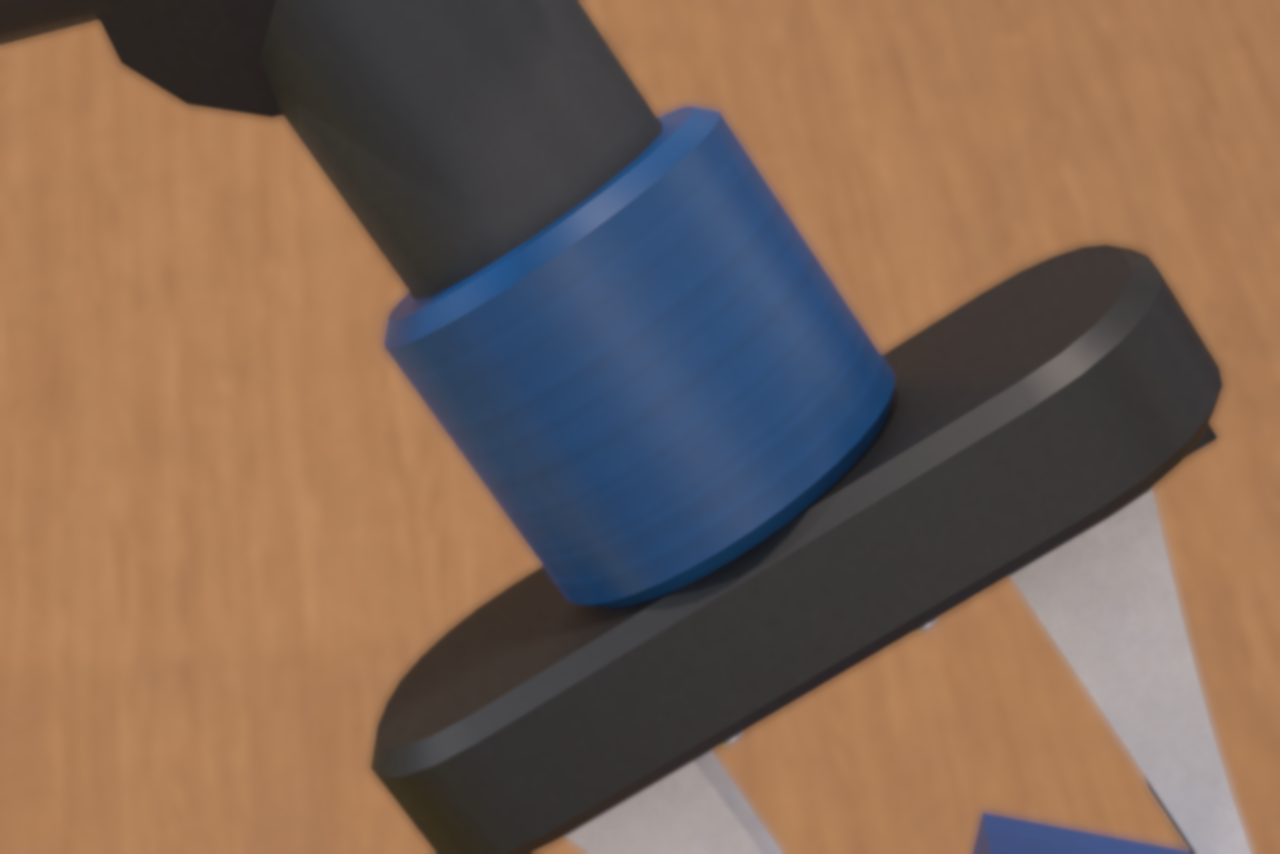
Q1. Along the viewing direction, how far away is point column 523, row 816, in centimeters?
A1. 31.1

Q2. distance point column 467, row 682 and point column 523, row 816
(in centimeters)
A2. 2.5

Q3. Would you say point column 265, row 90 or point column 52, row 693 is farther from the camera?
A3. point column 52, row 693

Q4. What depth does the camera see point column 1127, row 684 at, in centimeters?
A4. 32.6

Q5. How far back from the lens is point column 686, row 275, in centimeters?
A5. 28.9

